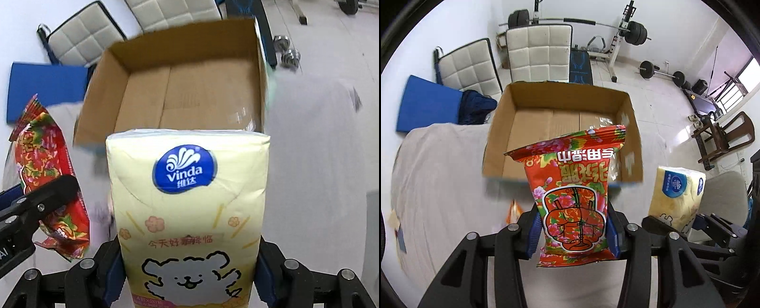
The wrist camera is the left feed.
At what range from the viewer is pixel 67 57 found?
0.84 meters

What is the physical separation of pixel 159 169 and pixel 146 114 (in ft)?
1.14

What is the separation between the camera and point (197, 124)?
35.8cm

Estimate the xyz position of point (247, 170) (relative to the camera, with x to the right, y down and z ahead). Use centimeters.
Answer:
(2.2, 0.6, 7.7)

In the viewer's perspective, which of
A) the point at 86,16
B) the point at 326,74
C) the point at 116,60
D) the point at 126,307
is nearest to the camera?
the point at 126,307

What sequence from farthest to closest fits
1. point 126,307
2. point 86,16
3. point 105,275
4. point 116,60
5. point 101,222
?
point 86,16, point 116,60, point 101,222, point 126,307, point 105,275

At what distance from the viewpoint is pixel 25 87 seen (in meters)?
0.64

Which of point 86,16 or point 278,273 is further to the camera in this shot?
point 86,16

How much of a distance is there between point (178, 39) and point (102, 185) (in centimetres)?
33.4

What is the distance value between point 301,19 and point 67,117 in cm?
165.5

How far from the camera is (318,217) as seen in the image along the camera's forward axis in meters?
0.25

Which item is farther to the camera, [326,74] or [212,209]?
[326,74]

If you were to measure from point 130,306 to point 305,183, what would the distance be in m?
0.36

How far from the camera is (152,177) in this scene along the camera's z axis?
7.7cm

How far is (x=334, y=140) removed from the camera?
0.907 ft

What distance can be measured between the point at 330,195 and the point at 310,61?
3.839 ft

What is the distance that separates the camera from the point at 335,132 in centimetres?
28.0

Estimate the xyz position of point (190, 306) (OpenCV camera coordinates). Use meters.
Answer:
(0.001, 0.080, 0.086)

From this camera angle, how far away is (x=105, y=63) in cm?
40.4

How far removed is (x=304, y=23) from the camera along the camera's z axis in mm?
1151

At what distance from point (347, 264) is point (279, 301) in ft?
0.88

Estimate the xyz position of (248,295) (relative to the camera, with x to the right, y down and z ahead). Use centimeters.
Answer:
(3.1, 7.3, 8.5)

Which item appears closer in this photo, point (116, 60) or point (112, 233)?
point (112, 233)
